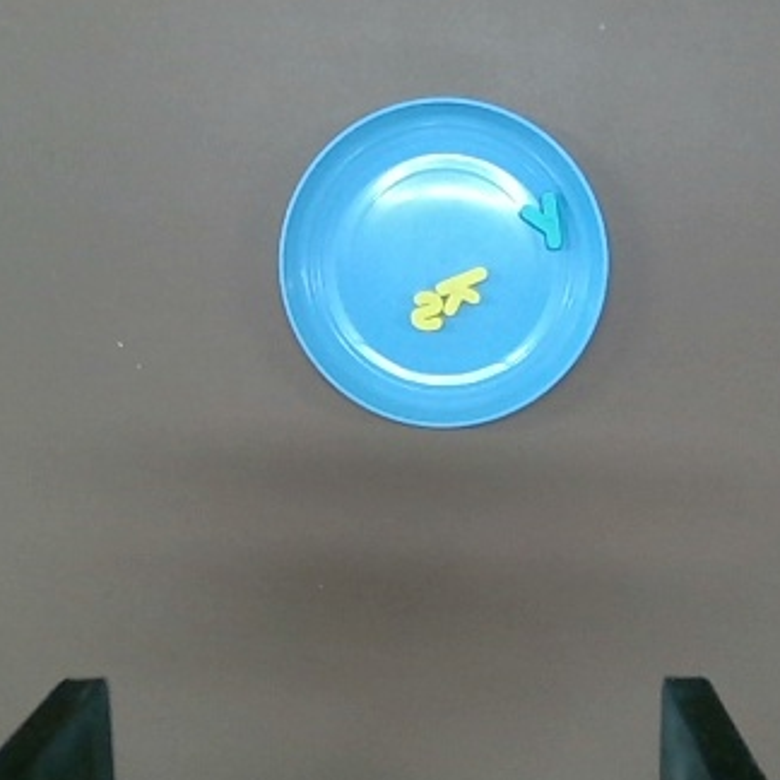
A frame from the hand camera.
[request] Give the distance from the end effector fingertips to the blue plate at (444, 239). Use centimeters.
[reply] approx. 43.4 cm
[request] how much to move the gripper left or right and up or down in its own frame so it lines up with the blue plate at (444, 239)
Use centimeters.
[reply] right 0.7 cm, then up 9.1 cm
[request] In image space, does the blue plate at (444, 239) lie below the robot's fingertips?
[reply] no
